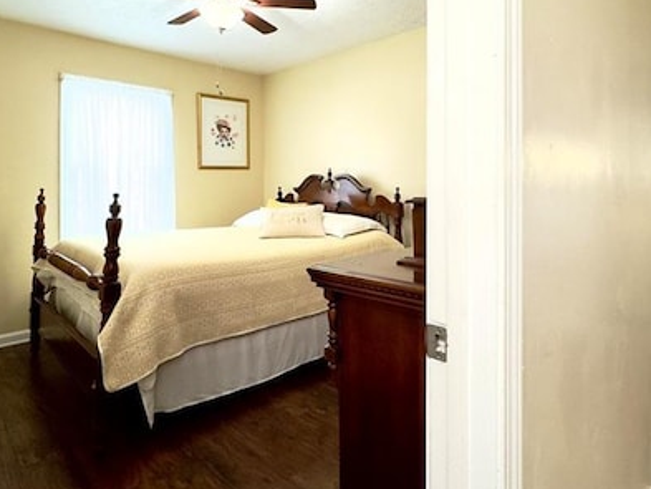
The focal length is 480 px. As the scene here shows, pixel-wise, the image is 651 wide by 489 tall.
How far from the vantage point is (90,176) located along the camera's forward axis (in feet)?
13.4

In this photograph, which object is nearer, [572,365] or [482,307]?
[482,307]

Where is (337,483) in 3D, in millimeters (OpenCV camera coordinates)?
(49, 988, 1919)

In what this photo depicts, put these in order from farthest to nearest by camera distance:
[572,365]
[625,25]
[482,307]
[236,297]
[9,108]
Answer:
[9,108]
[236,297]
[625,25]
[572,365]
[482,307]

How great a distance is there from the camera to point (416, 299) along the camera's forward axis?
1.07 meters

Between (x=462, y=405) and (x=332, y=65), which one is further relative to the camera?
(x=332, y=65)

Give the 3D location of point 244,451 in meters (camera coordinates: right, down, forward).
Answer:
(-0.38, 0.96, 2.16)

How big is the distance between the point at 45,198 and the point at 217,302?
225 centimetres

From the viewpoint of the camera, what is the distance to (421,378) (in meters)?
1.11

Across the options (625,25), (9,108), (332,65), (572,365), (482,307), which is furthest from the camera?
(332,65)

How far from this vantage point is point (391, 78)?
13.7 ft

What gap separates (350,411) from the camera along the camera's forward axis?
4.36 feet

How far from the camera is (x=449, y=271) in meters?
0.81

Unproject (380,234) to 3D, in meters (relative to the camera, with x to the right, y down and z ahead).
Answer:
(0.44, -0.07, 3.82)

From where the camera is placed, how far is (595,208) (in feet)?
3.68

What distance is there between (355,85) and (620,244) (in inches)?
139

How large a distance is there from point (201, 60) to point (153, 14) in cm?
118

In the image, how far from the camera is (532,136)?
2.66 ft

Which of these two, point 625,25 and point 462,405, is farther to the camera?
point 625,25

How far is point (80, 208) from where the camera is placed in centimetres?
405

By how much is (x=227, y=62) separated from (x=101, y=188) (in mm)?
1743

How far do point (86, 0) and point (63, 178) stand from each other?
4.57 feet

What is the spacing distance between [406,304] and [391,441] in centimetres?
38
